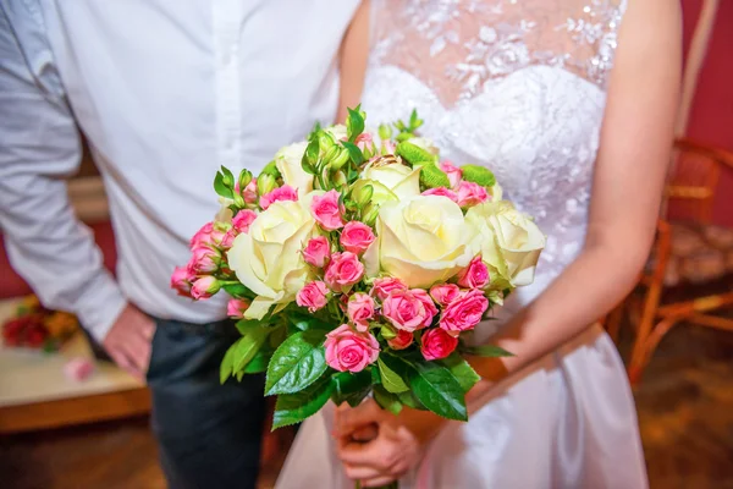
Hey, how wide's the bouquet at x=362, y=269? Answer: 26.9 centimeters
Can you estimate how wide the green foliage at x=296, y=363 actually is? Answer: 3.6 centimeters
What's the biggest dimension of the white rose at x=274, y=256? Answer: 8.7 centimeters
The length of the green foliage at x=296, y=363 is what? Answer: 6.1 centimeters
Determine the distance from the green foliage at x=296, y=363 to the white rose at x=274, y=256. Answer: 8.7 centimeters
